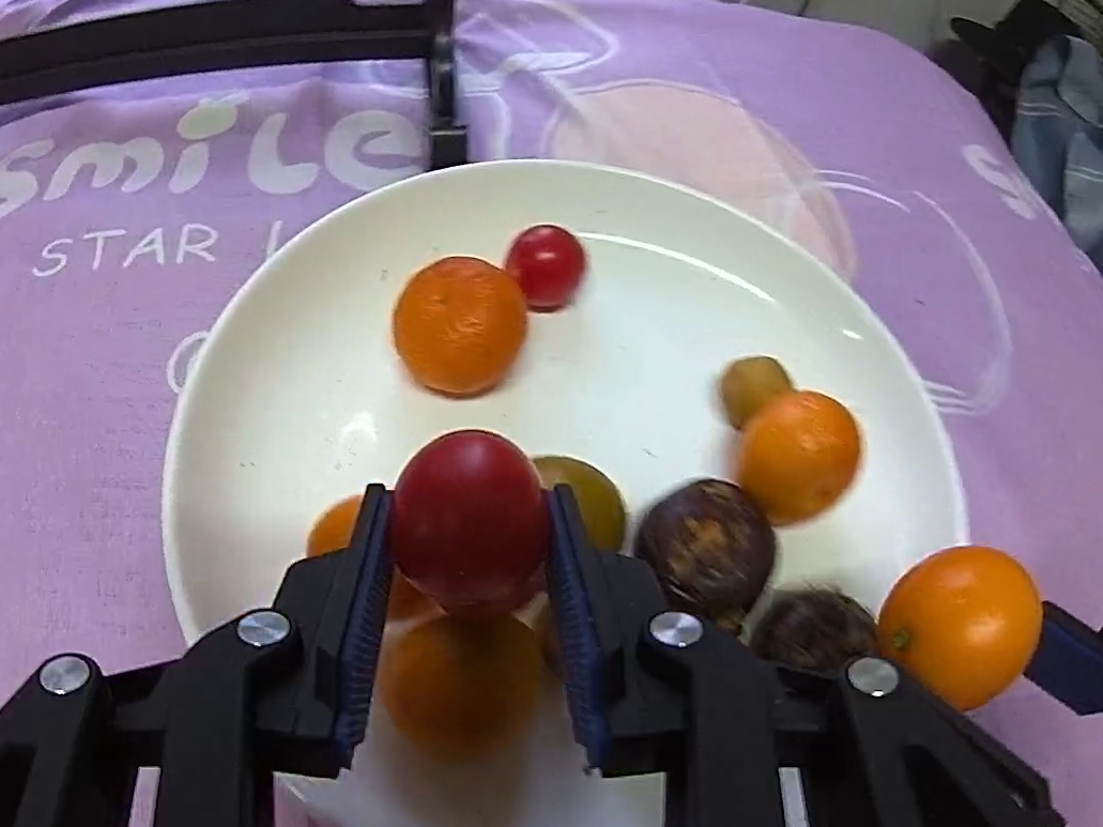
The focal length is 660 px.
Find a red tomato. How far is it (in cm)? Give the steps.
Position in the image: (466, 535)
Opposite edges: (389, 522), (548, 522)
Span in the image = 548 - 389 = 159 px
Real span ~ 2.8 cm
Depth = focal length * real span / span in the image = 660 * 2.8 / 159 = 11.6 cm
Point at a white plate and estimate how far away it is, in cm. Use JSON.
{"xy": [301, 404], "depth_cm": 21.0}
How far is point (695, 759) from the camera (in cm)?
5.4
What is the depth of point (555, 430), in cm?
21.7
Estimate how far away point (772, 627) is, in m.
0.16
